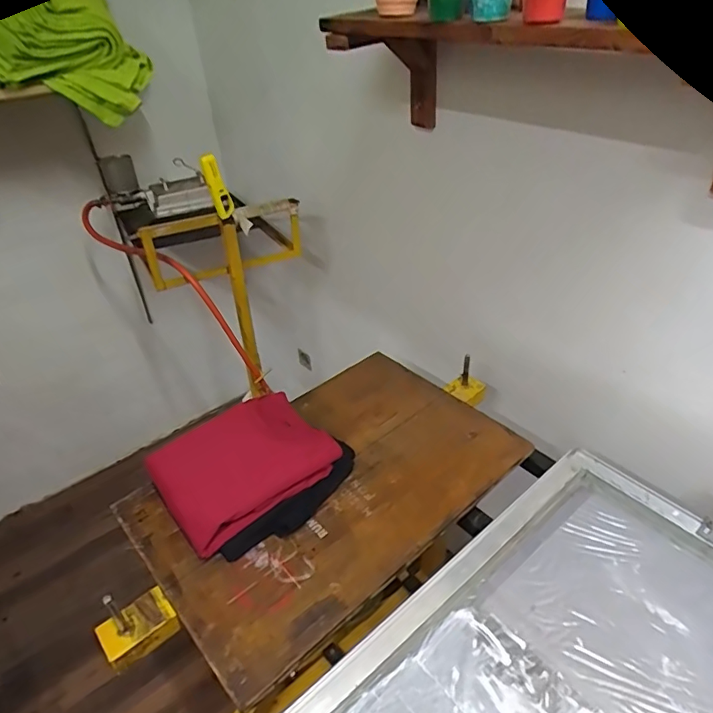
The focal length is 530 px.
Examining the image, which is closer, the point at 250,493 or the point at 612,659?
the point at 612,659

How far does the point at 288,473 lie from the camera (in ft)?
2.69

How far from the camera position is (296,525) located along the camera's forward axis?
0.83m

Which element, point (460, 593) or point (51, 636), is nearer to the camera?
point (460, 593)

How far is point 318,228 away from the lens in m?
1.60

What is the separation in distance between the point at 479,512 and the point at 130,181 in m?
1.54

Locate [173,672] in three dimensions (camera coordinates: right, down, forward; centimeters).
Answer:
(-50.7, 87.9, 147.5)

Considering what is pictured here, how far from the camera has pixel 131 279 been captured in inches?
67.45

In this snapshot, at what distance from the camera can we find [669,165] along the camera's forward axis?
0.88 metres

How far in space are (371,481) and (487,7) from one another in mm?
694

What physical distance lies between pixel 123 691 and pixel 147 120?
1611 millimetres

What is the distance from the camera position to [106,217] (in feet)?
5.29

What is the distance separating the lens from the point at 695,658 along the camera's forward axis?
0.63 m

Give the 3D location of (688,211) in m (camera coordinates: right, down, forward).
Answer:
(0.522, -0.228, 0.814)

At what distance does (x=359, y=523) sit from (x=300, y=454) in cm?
14.3

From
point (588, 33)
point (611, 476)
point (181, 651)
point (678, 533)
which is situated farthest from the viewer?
point (181, 651)

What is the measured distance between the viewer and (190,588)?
2.437ft

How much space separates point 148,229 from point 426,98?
665mm

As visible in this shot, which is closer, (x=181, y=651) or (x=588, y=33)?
(x=588, y=33)

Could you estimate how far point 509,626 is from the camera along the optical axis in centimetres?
67.7

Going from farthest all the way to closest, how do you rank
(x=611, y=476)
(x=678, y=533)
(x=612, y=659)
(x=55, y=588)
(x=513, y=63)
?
1. (x=55, y=588)
2. (x=513, y=63)
3. (x=611, y=476)
4. (x=678, y=533)
5. (x=612, y=659)

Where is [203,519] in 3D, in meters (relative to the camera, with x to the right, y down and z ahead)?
(-0.216, 0.232, 0.753)

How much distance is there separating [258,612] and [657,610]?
1.727ft
